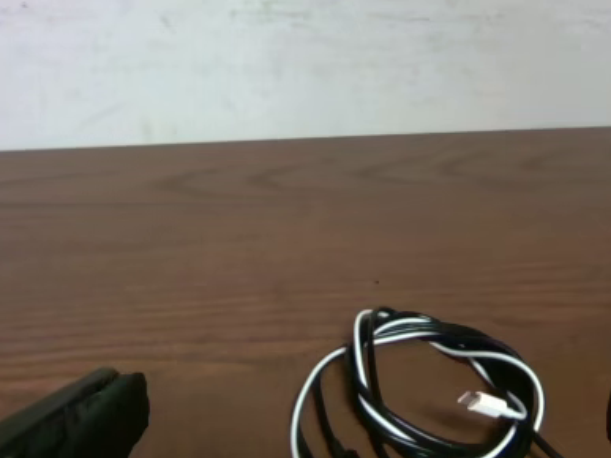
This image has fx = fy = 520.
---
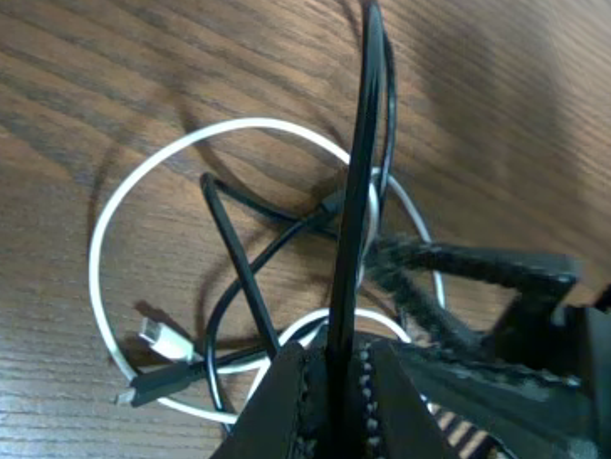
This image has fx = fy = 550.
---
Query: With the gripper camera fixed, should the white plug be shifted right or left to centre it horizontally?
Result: right
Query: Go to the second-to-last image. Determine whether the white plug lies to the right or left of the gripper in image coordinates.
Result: right
